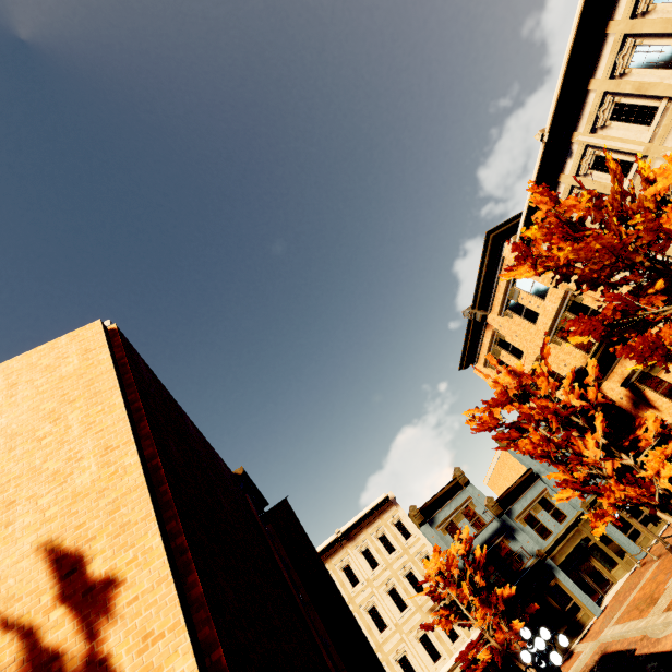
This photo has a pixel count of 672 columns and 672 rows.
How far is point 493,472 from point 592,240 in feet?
102

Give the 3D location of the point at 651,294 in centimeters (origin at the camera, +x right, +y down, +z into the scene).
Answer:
(915, -122, 1014)

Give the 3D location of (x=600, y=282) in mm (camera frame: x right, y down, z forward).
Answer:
(7126, -1460, 9420)

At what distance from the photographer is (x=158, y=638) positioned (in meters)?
3.15

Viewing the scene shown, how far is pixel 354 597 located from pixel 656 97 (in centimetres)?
3057

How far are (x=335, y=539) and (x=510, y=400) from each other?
1755cm

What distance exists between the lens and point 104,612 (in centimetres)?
334

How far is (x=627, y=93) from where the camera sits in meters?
12.3

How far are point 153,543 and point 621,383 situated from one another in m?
20.8

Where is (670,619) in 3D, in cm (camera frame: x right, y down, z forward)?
(1337, 1131, 1408)

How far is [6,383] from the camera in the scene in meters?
5.73

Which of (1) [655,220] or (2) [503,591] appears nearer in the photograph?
(1) [655,220]

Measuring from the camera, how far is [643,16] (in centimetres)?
1110

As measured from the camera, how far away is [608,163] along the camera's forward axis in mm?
8650

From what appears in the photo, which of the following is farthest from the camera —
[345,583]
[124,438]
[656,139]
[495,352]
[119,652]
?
[345,583]

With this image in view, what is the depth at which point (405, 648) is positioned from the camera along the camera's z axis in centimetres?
2237

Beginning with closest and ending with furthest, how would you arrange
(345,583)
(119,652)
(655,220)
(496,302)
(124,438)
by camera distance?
(119,652) → (124,438) → (655,220) → (496,302) → (345,583)

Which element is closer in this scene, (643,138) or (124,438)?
(124,438)

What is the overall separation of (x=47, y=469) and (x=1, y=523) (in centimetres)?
65

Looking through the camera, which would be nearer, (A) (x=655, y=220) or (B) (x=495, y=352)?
(A) (x=655, y=220)

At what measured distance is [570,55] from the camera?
12.5 metres

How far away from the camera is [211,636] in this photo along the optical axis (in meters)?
3.29

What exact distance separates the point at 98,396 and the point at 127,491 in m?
1.83
